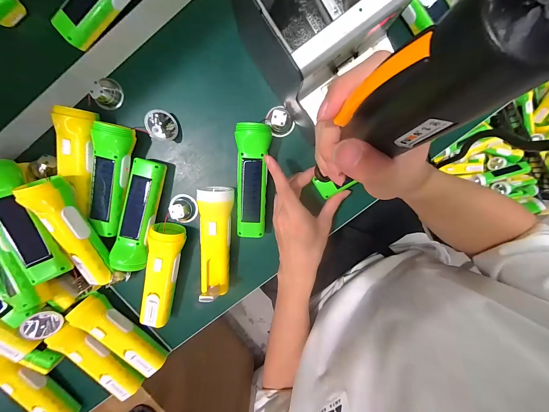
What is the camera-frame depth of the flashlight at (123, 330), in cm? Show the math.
Edge pixels: (78, 303), (157, 370)
True size across the line of sight: about 16.8 cm
Size in the image = sqrt((157 - 78)^2 + (370 - 303)^2) = 104 px
Focal length: about 230 px
Distance = focal length * true size / size in the image = 230 * 16.8 / 104 = 37.2 cm
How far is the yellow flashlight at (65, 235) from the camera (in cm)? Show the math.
Edge pixels: (26, 184), (111, 281)
True size across the line of sight: about 18.2 cm
Size in the image = sqrt((111 - 26)^2 + (281 - 184)^2) = 129 px
Distance = focal length * true size / size in the image = 230 * 18.2 / 129 = 32.4 cm
